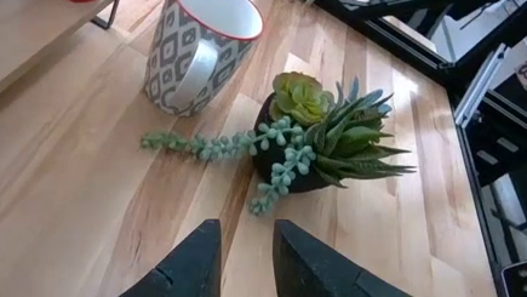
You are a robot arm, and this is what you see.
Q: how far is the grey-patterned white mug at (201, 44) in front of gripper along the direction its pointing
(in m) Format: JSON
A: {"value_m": 0.211}
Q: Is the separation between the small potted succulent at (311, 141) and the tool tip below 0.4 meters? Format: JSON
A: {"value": true}
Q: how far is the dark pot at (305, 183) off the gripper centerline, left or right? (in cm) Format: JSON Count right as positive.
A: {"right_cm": 6.7}
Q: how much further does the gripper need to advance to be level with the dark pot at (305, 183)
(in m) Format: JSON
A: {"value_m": 0.218}
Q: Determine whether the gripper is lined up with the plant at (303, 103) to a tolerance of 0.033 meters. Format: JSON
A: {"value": false}
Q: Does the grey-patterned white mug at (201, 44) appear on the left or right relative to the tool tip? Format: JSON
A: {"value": "left"}
